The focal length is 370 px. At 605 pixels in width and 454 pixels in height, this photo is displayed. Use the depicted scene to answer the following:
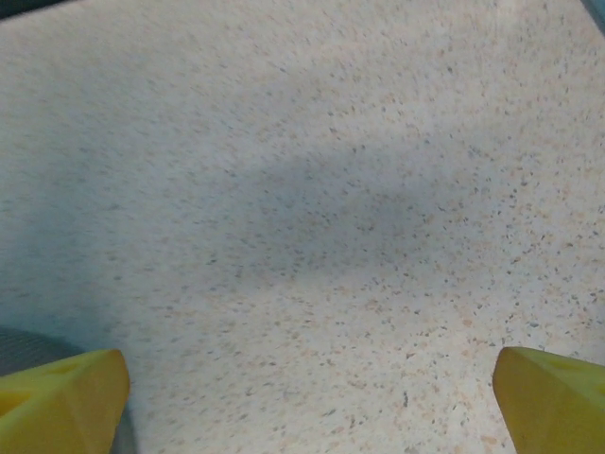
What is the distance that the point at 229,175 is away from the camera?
0.941 ft

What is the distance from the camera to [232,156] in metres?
0.293

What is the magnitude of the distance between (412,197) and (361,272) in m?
0.064

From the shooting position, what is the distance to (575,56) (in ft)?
0.890

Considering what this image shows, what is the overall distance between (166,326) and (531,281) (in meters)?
0.233

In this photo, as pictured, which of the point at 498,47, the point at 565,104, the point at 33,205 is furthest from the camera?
the point at 33,205

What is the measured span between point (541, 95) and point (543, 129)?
3.0 cm

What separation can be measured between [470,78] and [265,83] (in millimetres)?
164

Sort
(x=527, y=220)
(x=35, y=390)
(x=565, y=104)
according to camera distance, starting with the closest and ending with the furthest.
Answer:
(x=35, y=390) → (x=527, y=220) → (x=565, y=104)

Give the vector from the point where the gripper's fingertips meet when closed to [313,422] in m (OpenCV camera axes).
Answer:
(0.004, 0.073, 0.114)

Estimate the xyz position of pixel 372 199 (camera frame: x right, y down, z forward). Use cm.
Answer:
(4.8, -2.2, 25.7)

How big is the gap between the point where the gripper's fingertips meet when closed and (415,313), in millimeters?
147

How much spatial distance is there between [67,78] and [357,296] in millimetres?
358

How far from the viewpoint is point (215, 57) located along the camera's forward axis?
340mm

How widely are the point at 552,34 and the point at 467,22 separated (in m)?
0.064

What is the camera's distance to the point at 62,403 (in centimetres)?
7.0

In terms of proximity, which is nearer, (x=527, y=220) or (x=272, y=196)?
(x=527, y=220)

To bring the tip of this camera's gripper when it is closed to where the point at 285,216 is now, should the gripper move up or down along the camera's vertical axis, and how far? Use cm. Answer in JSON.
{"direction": "up", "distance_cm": 4.5}

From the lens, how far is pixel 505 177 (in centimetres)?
24.6

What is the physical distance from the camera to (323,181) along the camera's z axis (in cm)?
27.0

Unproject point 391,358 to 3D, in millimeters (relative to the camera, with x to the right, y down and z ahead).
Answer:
(51, 74, 214)

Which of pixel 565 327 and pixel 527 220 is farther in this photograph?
pixel 527 220

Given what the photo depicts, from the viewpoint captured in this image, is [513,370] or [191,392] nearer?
[513,370]

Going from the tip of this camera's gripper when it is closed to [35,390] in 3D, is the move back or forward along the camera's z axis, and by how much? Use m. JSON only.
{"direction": "back", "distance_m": 0.024}

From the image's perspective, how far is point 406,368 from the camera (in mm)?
210

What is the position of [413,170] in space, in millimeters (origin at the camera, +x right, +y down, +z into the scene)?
(77, -42, 260)

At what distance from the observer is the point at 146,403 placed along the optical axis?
23.0 cm
